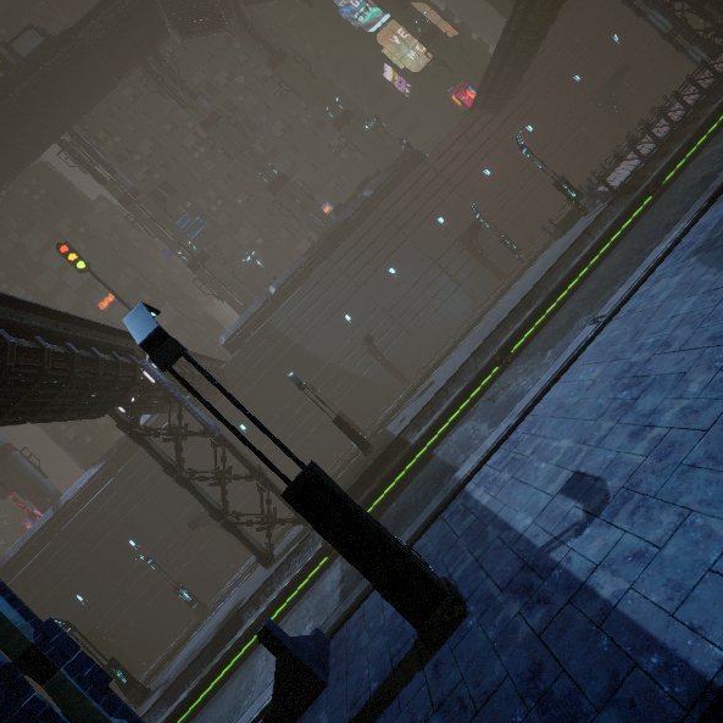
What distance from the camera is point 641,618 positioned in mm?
2863

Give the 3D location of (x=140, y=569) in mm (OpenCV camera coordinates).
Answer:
(-17002, 16093, 29902)

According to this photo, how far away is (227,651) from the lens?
14202mm

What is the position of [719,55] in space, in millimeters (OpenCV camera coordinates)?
(18619, -15873, 20441)

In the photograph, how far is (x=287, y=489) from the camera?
4539mm

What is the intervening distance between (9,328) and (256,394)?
2044 centimetres

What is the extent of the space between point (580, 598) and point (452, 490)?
517cm

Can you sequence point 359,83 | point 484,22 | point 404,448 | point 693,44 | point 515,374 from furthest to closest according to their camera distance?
1. point 484,22
2. point 359,83
3. point 693,44
4. point 404,448
5. point 515,374

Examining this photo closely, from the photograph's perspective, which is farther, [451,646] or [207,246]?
[207,246]

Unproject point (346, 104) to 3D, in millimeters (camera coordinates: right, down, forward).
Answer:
(-1623, -29052, 44523)

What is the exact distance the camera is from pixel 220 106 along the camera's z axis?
45688 millimetres

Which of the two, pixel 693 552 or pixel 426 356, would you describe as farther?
pixel 426 356

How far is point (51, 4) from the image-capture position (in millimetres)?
45428

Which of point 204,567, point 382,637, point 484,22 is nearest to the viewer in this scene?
point 382,637

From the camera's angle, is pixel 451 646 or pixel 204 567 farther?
pixel 204 567

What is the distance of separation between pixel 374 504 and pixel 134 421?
1249 cm

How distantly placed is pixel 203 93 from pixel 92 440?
40794mm

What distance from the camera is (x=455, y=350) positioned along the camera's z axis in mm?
22984

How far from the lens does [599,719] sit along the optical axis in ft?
8.48

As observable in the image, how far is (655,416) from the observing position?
445 centimetres

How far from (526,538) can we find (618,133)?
43158 millimetres

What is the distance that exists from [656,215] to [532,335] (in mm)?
6285

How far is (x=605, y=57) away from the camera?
35665 millimetres
